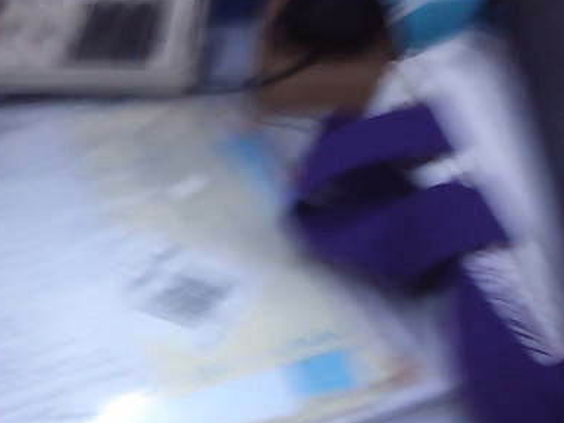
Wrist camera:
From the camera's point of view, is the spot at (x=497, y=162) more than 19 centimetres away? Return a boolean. true
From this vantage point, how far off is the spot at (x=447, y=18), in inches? 18.2 inches
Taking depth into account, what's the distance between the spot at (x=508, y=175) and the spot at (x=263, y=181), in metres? 0.135 metres
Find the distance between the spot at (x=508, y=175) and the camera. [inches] 11.8 inches
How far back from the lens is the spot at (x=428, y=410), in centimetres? 26.0 centimetres
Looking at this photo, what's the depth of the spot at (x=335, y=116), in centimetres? 40.8 centimetres
